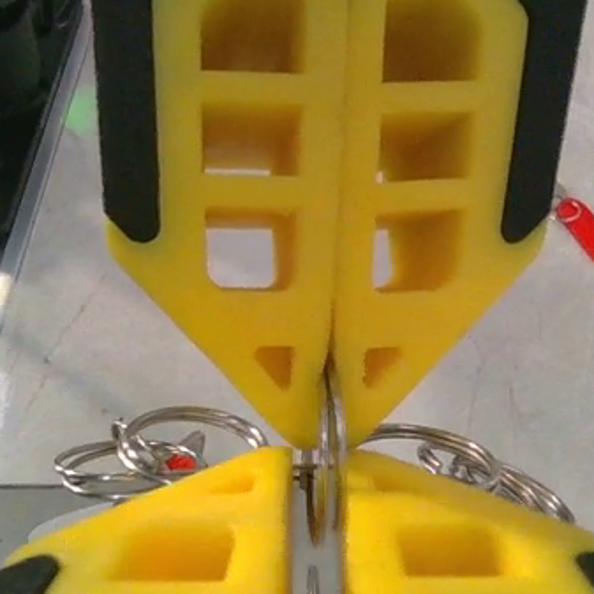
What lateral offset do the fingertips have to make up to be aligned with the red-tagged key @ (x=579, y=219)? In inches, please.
6.3 in to the right.
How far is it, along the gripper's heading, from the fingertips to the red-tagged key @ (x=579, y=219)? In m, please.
Approximately 0.303 m.
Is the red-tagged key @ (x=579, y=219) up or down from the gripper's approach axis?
Down.
